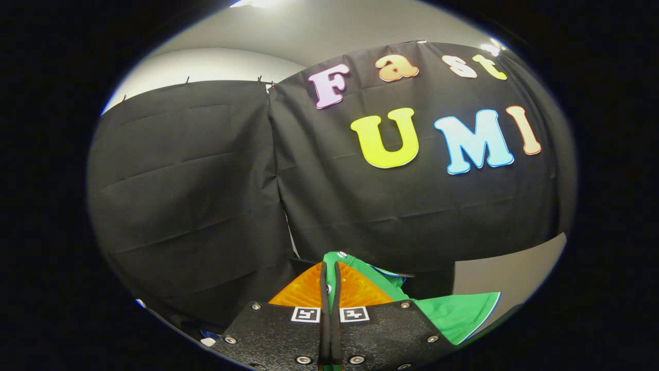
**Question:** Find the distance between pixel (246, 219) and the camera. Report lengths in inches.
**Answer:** 30.5 inches

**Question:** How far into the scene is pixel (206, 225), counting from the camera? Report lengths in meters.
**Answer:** 0.613 meters

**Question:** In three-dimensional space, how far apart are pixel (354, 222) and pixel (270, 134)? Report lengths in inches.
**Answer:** 31.9 inches

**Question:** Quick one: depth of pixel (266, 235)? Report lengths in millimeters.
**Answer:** 827 millimeters

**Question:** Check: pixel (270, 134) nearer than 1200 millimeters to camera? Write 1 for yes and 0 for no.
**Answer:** 1

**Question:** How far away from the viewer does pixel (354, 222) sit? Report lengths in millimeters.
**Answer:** 886 millimeters

